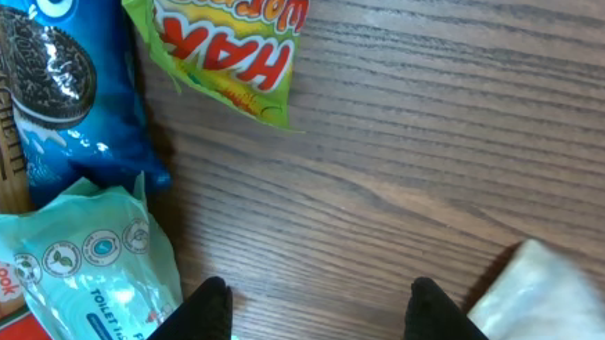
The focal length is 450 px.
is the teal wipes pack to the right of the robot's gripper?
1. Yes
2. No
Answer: 2
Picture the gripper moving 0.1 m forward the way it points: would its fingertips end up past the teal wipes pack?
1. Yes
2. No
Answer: 1
